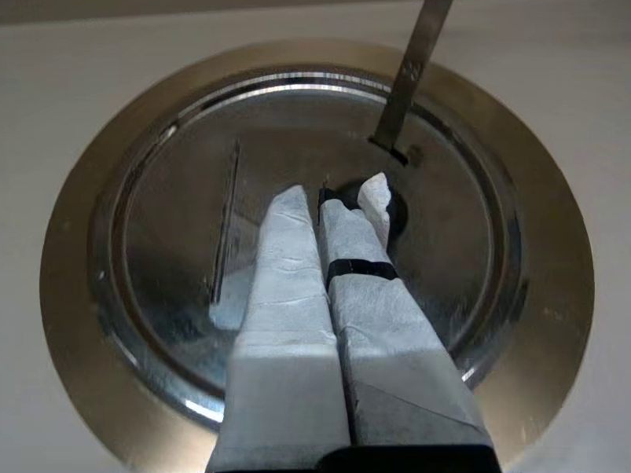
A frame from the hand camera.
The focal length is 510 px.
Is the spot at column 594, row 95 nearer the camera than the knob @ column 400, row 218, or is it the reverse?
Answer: knob @ column 400, row 218
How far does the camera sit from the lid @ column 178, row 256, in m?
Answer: 0.283
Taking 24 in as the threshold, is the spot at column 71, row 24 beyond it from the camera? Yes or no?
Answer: No.
